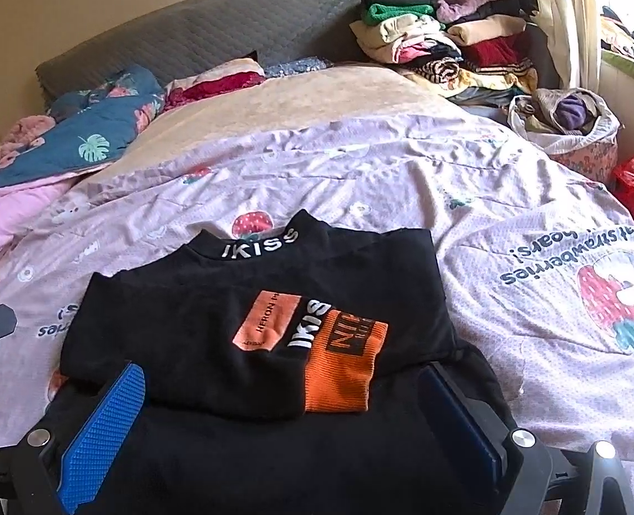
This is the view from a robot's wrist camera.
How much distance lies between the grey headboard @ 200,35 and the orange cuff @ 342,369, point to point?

around 204.7 centimeters

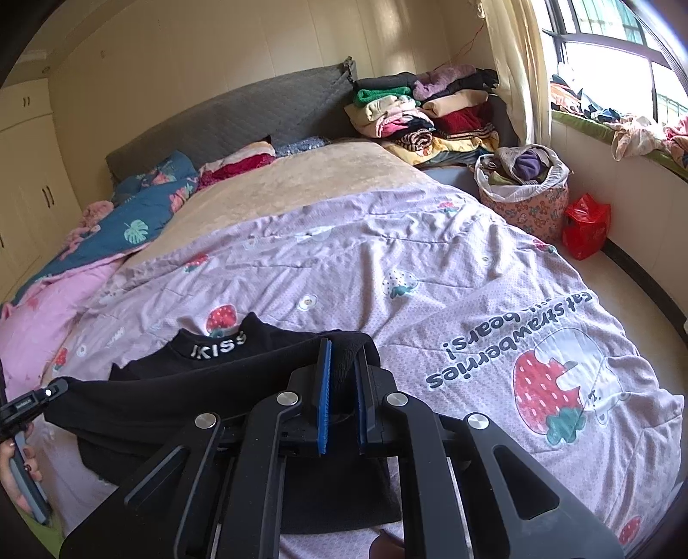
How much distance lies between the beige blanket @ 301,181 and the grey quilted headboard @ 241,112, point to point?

around 115.3 centimeters

